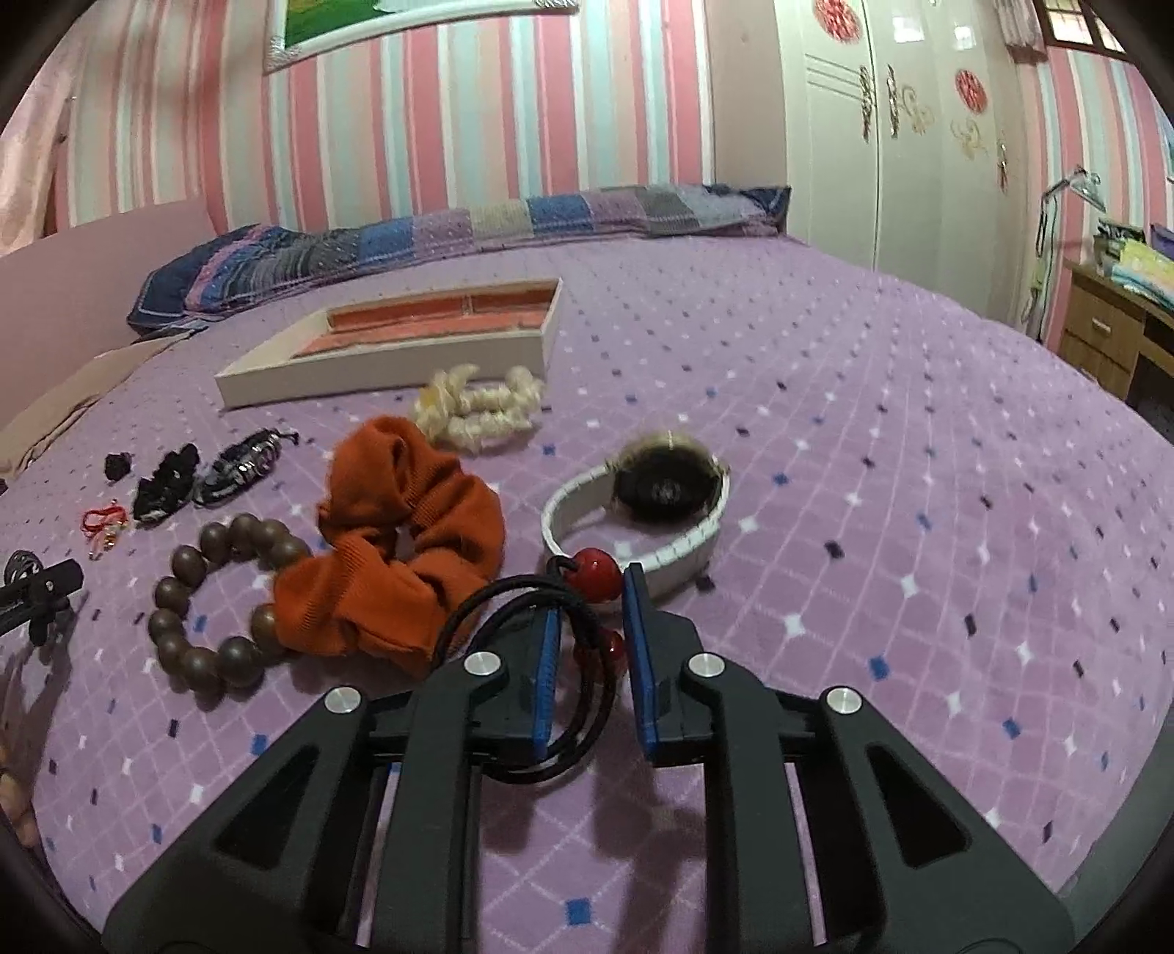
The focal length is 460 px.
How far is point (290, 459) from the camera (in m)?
0.247
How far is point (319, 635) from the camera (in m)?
0.114
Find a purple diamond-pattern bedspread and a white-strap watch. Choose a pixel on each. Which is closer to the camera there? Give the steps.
Purple diamond-pattern bedspread: pixel (947, 534), depth ≈ 15.4 cm
White-strap watch: pixel (662, 481), depth ≈ 17.8 cm
Depths: 15.4 < 17.8
Closer to the camera: purple diamond-pattern bedspread
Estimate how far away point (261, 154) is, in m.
1.230
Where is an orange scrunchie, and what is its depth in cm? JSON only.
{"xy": [352, 597], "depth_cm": 10.3}
